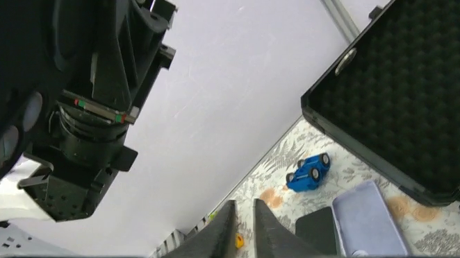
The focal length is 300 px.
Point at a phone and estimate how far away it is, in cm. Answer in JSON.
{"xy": [371, 236], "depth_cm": 40.2}
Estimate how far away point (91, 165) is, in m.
0.283
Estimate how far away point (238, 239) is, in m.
0.581
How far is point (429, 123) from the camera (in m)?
0.354
